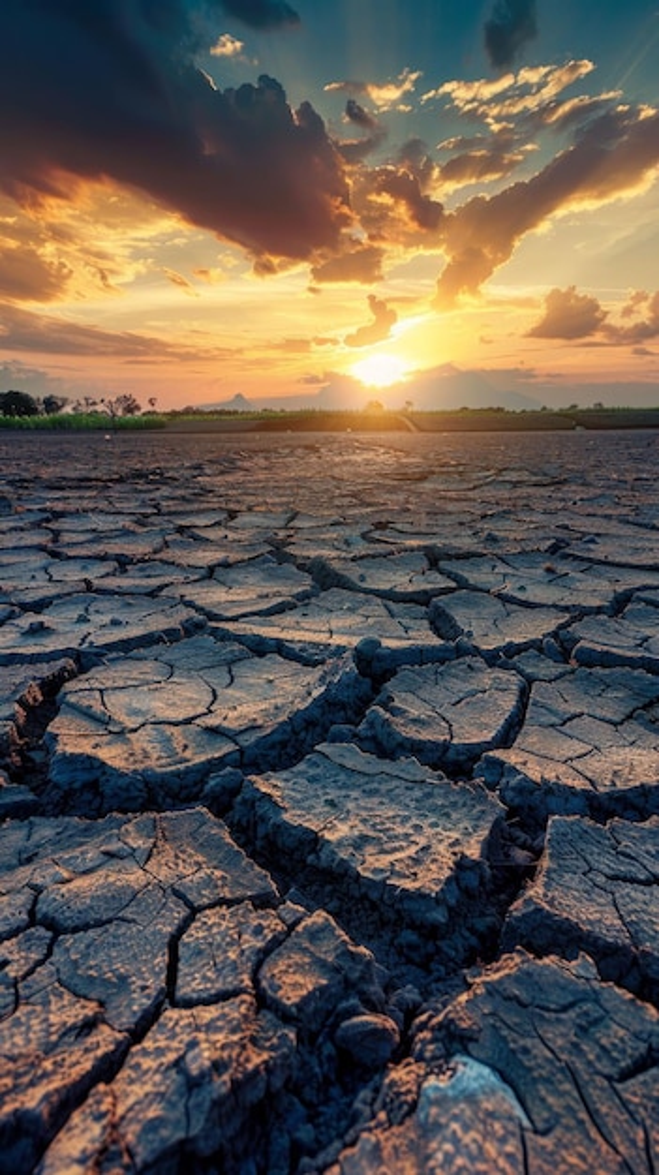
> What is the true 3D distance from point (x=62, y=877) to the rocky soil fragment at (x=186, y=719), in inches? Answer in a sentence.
In the real scene, point (x=62, y=877) and the rocky soil fragment at (x=186, y=719) are separated by 11 in, point to point.
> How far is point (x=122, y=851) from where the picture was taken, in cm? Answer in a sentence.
From the viewpoint of this photo, point (x=122, y=851) is 69 cm away.
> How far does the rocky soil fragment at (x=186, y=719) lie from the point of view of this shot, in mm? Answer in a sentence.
The depth of the rocky soil fragment at (x=186, y=719) is 908 mm.
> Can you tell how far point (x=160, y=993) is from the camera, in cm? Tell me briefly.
In camera coordinates, point (x=160, y=993) has a depth of 56 cm.
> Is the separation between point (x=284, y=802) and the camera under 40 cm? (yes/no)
no
